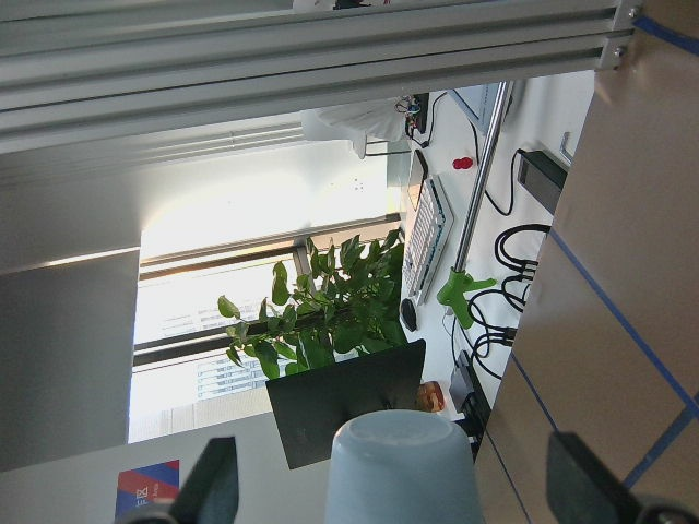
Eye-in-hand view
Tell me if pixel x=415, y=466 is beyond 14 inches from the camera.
no
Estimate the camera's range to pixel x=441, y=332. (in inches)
~51.6 inches
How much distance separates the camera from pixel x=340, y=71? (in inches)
~14.5 inches
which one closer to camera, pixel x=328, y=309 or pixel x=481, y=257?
pixel x=481, y=257
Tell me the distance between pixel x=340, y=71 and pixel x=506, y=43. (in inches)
~5.1 inches
